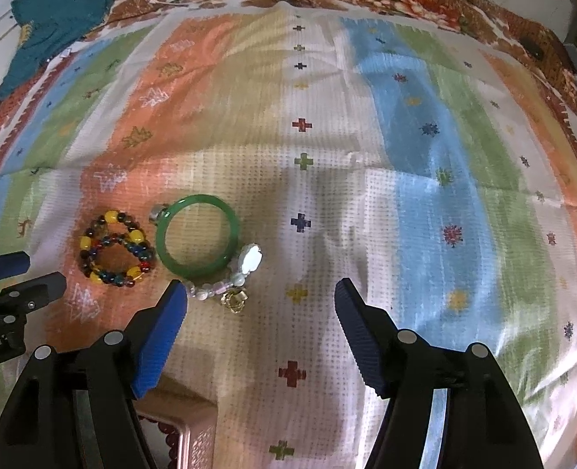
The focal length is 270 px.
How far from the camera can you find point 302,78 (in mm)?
286

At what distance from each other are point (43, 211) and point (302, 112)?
1.046 feet

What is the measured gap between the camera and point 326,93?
274 millimetres

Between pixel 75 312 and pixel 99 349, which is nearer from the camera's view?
pixel 99 349

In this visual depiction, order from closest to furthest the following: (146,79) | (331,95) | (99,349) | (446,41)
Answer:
(99,349) → (331,95) → (146,79) → (446,41)

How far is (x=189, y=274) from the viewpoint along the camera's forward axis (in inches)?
7.91

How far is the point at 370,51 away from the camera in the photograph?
0.322 m

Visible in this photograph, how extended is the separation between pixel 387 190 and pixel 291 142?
9.8 centimetres

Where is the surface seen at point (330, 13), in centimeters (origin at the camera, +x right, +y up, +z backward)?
(9.5, 42.6, -38.6)

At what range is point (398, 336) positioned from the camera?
0.079m

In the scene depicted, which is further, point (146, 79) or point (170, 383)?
point (146, 79)

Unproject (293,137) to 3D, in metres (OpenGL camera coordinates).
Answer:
(0.006, 0.093, -0.246)

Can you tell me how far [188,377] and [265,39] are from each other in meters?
0.435

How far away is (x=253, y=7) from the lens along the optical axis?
1.299 feet

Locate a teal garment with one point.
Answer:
[57,22]

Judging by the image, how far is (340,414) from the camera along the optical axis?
14.9 centimetres

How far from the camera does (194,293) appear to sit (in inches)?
7.60

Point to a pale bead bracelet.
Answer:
(222, 283)

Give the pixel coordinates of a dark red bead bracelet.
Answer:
[167,429]

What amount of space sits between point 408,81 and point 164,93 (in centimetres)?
32.8
